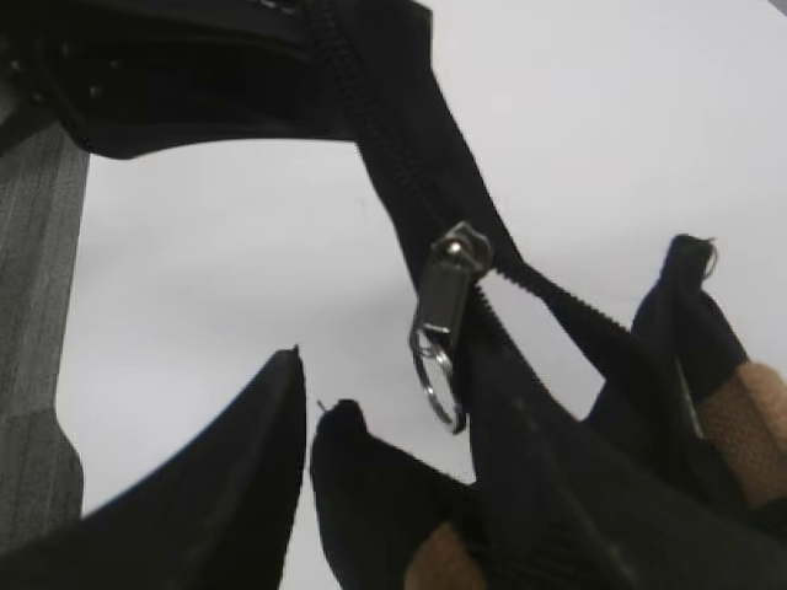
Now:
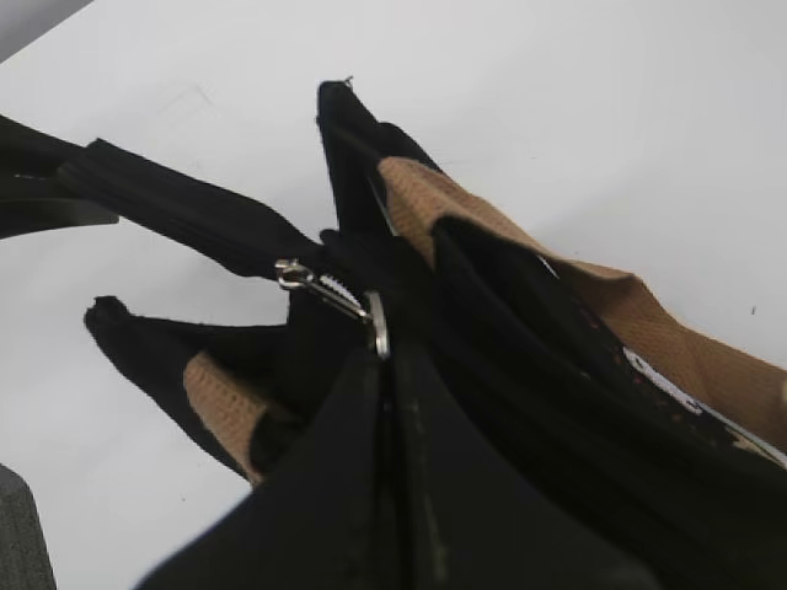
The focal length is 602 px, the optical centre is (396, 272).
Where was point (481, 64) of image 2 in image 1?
[698, 208]
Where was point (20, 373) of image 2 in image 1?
[116, 344]
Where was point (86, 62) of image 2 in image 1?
hidden
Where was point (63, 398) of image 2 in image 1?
[151, 390]
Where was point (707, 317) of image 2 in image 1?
out of view
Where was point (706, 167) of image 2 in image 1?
out of view
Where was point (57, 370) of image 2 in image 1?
[154, 357]
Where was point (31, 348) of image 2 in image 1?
[136, 323]
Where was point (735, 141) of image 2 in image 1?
out of view
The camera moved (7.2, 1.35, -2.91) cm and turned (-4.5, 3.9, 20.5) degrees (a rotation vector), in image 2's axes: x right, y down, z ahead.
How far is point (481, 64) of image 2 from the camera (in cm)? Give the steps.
In image 1: (698, 208)
Lens distortion: small
Corrected for the turn = (698, 208) rotated by (4.5, -3.9, -20.5) degrees = (605, 69)
Parallax in x = 605 - 481 = 124 px
Pixels from centre = 605 - 396 = 209 px
Depth = (focal length * move right - pixels from centre * move ahead) / parallax = (602 * 7.2 - 209 * (-2.91)) / 124 = (4334.4 - (-608.19)) / 124 = 4942.59 / 124 = 39.9 cm
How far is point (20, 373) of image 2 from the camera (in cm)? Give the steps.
In image 1: (116, 344)
Lens distortion: small
Corrected for the turn = (116, 344) rotated by (4.5, -3.9, -20.5) degrees = (105, 401)
Parallax in x = 105 - 20 = 85 px
Pixels from centre = 105 - 396 = -291 px
Depth = (focal length * move right - pixels from centre * move ahead) / parallax = (602 * 7.2 - (-291) * (-2.91)) / 85 = (4334.4 - 846.81) / 85 = 3487.59 / 85 = 41.0 cm
